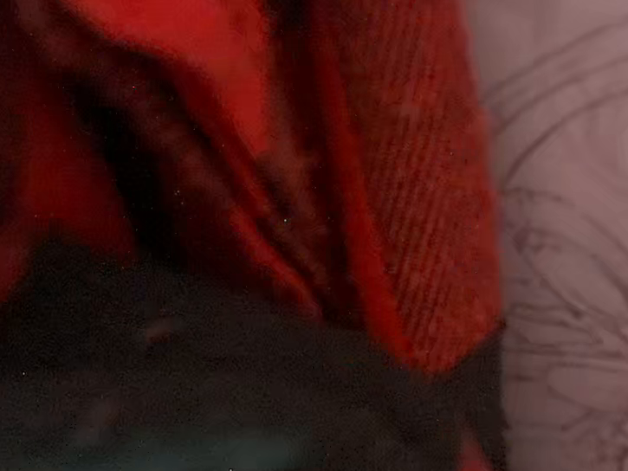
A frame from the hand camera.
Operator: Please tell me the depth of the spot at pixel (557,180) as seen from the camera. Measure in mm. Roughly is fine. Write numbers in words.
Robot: Sixty-four millimetres
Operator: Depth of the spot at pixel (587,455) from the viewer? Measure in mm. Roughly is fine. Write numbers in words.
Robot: Seventy-six millimetres
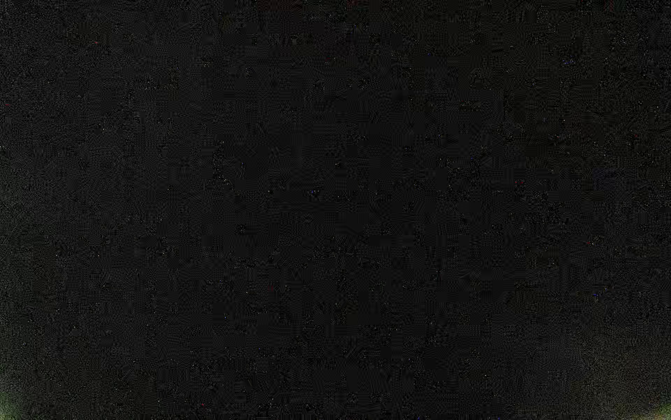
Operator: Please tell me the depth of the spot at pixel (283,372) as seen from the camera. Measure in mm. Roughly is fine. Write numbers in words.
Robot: Twenty-four millimetres
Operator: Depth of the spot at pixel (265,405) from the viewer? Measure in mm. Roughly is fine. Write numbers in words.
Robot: Twenty-five millimetres
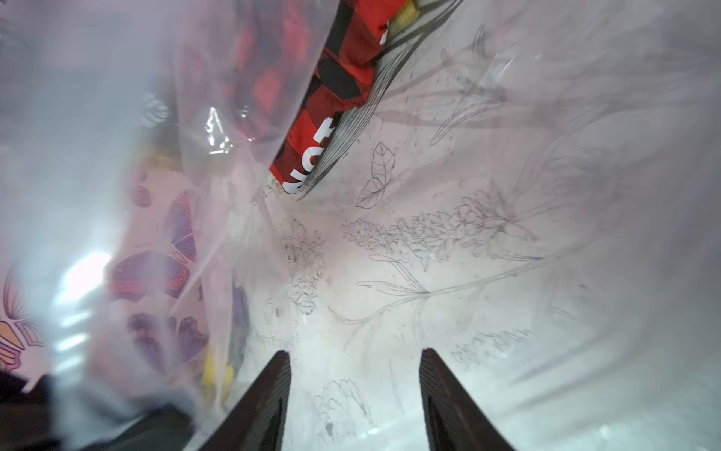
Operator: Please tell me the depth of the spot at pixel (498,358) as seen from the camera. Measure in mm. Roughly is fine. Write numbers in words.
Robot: One hundred sixty-nine millimetres
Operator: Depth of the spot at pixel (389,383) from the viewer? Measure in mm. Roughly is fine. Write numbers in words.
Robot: Two hundred thirty-two millimetres
